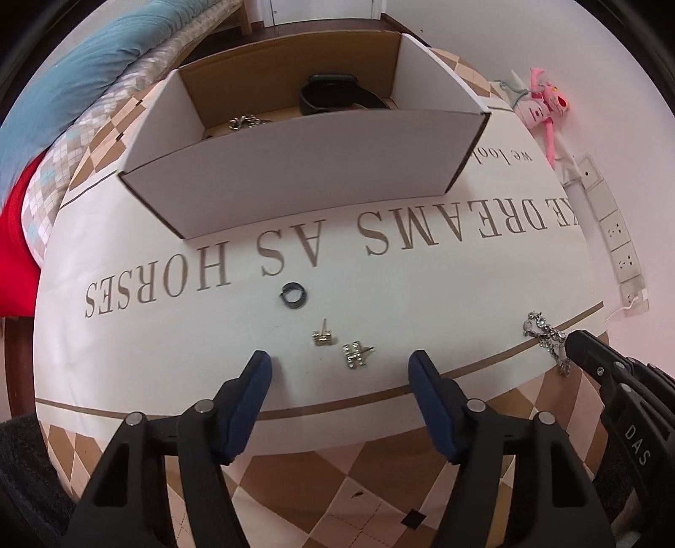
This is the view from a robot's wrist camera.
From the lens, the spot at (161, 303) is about 13.4 centimetres away.
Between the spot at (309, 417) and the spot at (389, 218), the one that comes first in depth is the spot at (309, 417).
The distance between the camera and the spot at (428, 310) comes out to 13.4 centimetres.
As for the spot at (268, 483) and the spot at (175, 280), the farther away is the spot at (175, 280).
